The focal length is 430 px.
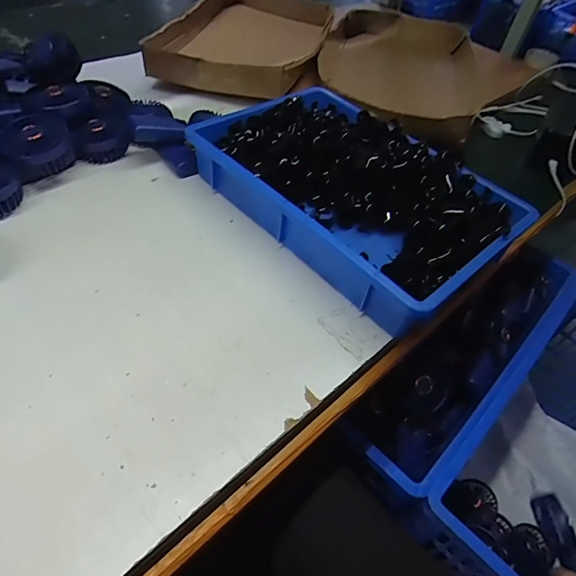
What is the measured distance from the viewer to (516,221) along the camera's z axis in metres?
0.594

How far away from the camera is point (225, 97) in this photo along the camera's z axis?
2.845ft

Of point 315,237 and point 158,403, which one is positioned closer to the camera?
point 158,403

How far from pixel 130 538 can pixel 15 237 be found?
413mm

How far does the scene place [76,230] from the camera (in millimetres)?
586

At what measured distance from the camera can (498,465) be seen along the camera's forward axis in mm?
1039

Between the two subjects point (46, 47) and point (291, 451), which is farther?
point (46, 47)

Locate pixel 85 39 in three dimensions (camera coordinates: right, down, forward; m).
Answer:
(-0.594, -0.727, 1.265)

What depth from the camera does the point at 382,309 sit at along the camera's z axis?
1.660 ft

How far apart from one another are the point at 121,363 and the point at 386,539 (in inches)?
14.47

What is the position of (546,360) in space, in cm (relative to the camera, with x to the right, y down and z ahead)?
(66.4, 18.6, 110.7)

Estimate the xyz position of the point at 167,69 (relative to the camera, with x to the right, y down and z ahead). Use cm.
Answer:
(-24.2, -43.6, 86.2)

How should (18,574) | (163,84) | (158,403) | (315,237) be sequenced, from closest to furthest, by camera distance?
(18,574) → (158,403) → (315,237) → (163,84)

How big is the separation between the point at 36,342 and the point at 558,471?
1.164 metres

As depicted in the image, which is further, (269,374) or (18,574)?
(269,374)

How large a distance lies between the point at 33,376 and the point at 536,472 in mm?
1106

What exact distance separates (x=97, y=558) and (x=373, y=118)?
0.648 metres

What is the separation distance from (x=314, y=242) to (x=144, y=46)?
2.008 feet

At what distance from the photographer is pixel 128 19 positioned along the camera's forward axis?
1.279 metres

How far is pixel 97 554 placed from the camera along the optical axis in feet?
1.113

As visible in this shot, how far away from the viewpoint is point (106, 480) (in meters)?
0.376

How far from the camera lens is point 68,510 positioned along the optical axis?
359 mm

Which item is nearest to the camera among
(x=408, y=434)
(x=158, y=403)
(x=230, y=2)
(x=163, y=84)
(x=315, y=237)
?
(x=158, y=403)
